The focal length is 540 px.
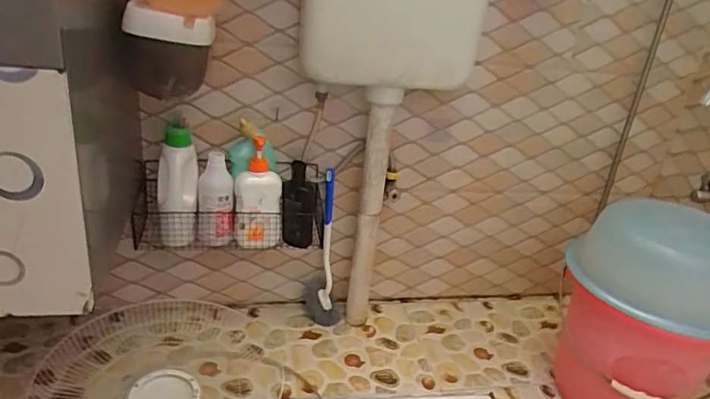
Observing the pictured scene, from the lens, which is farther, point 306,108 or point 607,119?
point 607,119

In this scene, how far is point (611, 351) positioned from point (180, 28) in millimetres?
903

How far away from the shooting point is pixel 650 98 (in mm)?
1203

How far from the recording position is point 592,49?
1.16 meters

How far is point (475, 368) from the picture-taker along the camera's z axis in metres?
1.17

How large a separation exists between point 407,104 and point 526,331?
0.62 m

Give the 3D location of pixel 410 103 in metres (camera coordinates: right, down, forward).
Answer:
(0.118, -0.203, 1.133)

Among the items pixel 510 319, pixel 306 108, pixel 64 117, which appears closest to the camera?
pixel 64 117

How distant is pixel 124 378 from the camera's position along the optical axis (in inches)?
40.43

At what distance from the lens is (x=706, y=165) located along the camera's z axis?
120.3 cm

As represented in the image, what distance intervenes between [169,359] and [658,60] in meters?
1.21

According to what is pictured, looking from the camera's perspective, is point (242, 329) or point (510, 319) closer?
point (242, 329)

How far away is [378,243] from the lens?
1.26 metres

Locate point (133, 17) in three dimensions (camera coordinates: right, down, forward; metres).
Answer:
(-0.319, -0.263, 0.772)

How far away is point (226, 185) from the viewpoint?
101.4 cm

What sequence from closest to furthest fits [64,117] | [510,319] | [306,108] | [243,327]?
1. [64,117]
2. [306,108]
3. [243,327]
4. [510,319]

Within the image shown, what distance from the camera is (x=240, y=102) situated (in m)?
1.07

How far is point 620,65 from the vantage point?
1193 mm

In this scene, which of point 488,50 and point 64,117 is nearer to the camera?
point 64,117

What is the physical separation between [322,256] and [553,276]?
61.4 centimetres

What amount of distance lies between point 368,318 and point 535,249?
46.3 centimetres

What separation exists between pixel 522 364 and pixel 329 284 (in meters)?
0.47

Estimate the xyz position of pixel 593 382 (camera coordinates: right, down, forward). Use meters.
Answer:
(0.443, 0.340, 0.995)
